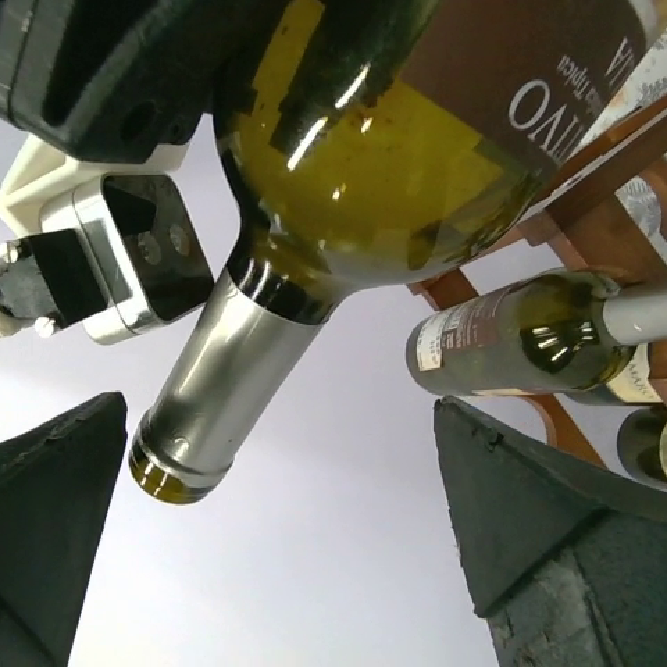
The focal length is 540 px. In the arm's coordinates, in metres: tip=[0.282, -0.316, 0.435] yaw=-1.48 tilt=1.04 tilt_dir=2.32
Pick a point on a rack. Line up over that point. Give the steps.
Rack: at (578, 216)
Spot straight below the gripper: (278, 408)
Error right in the image ≈ 0.008 m
Error up in the image ≈ -0.099 m, after correcting for the viewing angle (in raw pixels, the point is above the landing spot)
Image right, in the arm's axes = (cos(yaw), sin(yaw)) = (cos(-1.48), sin(-1.48)) = (0.091, -0.996)
Image up, in the arm's axes = (-sin(yaw), cos(yaw)) = (0.996, 0.091)
Move = error right × image right + error up × image up = 0.008 × (0.091, -0.996) + (-0.099) × (0.996, 0.091) = (-0.098, -0.017) m
New position = tip + move = (0.282, -0.316) + (-0.098, -0.017) = (0.184, -0.333) m
Length of the move = √((-0.098)² + (-0.017)²) = 0.099 m
Lined up before moving (within 0.02 m)? 0.099 ≥ 0.02, so no
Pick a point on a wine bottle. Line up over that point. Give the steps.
Wine bottle: at (664, 450)
Spot straight below the gripper: (278, 408)
Error right in the image ≈ 0.209 m
Error up in the image ≈ -0.302 m
Image right, in the arm's axes = (cos(yaw), sin(yaw)) = (cos(-1.48), sin(-1.48)) = (0.091, -0.996)
Image up, in the arm's axes = (-sin(yaw), cos(yaw)) = (0.996, 0.091)
Move = error right × image right + error up × image up = 0.209 × (0.091, -0.996) + (-0.302) × (0.996, 0.091) = (-0.282, -0.236) m
New position = tip + move = (0.282, -0.316) + (-0.282, -0.236) = (0.000, -0.552) m
Length of the move = √((-0.282)² + (-0.236)²) = 0.368 m
Lined up before moving (within 0.02 m)? 0.368 ≥ 0.02, so no
